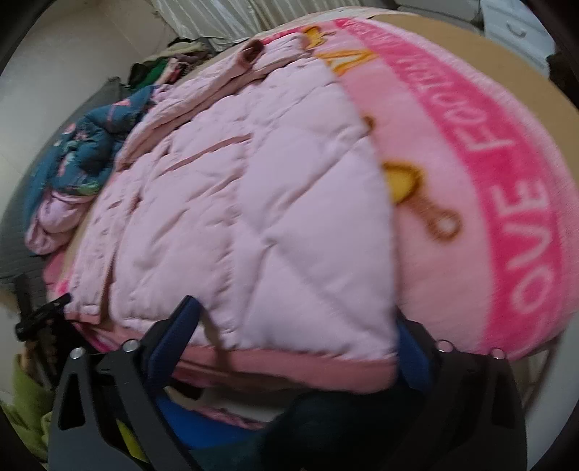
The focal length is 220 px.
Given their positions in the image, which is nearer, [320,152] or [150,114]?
[320,152]

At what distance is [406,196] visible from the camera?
0.120 m

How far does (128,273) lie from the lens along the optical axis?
0.159 meters

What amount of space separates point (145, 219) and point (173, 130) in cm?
27.2

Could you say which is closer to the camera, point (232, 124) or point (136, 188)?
point (232, 124)

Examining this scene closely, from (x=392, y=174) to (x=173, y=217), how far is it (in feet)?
0.525

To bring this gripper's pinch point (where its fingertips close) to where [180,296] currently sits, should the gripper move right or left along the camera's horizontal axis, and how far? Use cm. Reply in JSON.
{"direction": "left", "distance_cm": 6.7}

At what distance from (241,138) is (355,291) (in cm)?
16.2

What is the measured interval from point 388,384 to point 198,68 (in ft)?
6.635

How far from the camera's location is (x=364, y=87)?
0.195m

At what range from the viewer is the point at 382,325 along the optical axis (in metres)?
0.072

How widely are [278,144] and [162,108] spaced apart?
357 millimetres

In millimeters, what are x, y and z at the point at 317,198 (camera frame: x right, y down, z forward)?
(14, -19, 102)

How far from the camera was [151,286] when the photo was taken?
0.448 ft

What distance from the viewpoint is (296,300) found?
8.6cm

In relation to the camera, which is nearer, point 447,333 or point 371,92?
point 447,333

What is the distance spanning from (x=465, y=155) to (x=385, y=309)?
5.22 inches

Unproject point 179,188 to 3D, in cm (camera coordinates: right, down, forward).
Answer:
(-9.5, -4.3, 17.5)

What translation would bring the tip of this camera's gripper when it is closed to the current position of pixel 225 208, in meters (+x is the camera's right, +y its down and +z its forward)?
(-0.040, -0.055, 0.007)

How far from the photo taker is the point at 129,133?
2.684 feet

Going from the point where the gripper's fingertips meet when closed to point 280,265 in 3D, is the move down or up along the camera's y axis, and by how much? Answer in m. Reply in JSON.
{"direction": "up", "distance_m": 0.024}

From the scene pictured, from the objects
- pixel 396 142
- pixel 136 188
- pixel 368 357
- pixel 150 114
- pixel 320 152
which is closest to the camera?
pixel 368 357

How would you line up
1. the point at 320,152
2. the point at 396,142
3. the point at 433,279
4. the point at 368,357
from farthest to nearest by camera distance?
the point at 396,142, the point at 320,152, the point at 433,279, the point at 368,357

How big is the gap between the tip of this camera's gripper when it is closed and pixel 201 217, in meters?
0.078

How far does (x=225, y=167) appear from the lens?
0.159 m

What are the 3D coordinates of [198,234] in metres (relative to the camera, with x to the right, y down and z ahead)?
(-0.057, -0.002, 0.134)

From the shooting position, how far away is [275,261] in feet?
0.325
